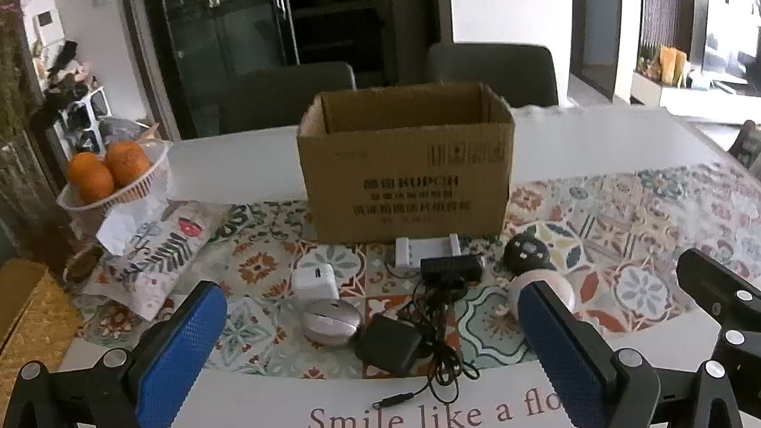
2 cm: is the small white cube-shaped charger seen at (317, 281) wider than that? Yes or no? yes
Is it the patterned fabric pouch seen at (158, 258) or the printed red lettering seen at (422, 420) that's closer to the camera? The printed red lettering, by the look of it.
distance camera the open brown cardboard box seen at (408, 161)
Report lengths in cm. Maybe 36.3 cm.
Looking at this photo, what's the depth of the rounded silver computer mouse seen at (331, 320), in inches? 12.4 in, roughly.
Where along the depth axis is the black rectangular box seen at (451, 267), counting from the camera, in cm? Roughly 35.5 cm from the viewpoint.
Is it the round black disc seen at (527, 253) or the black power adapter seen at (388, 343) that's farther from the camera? The round black disc, by depth.
